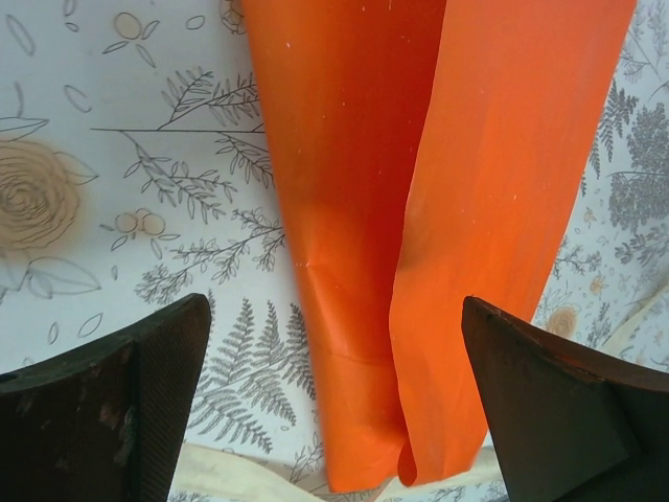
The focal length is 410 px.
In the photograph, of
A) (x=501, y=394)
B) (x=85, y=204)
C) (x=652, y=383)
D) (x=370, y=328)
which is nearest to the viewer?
(x=652, y=383)

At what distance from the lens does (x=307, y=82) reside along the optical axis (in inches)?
6.34

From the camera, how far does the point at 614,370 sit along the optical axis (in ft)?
0.256

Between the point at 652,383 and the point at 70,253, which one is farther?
the point at 70,253

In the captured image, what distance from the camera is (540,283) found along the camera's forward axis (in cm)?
26.5

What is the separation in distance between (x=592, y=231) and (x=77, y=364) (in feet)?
1.182

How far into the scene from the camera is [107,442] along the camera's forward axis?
84 millimetres

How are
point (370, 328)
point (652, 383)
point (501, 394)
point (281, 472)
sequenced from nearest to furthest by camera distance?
point (652, 383) < point (501, 394) < point (370, 328) < point (281, 472)

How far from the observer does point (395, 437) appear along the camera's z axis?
230mm

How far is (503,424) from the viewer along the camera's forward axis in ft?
0.364

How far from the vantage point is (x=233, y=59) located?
0.176m

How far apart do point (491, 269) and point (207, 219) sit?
0.150 meters

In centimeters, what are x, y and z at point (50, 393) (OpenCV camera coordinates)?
(-4.7, 2.4, 6.8)

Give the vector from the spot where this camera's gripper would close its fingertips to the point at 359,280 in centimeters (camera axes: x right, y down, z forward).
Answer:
(1.2, -0.5, 4.5)

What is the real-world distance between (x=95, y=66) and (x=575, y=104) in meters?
0.254

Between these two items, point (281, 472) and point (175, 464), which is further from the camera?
point (281, 472)

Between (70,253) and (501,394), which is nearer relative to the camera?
(501,394)

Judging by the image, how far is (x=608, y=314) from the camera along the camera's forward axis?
1.202 feet

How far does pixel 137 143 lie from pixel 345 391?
0.494 feet

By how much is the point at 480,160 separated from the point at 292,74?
0.093 metres

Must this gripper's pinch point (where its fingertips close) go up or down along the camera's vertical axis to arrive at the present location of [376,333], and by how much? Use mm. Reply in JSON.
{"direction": "down", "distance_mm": 21}

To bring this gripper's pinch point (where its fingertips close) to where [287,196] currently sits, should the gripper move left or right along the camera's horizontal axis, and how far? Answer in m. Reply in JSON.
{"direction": "left", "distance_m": 0.020}

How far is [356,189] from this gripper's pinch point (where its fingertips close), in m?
0.057

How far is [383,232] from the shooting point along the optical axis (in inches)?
7.50

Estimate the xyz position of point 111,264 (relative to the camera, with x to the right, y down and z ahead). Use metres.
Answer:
(-0.092, 0.005, 0.171)

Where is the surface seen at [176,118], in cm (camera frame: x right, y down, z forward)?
(-6.5, -5.6, 17.0)

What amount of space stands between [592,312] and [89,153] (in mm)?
386
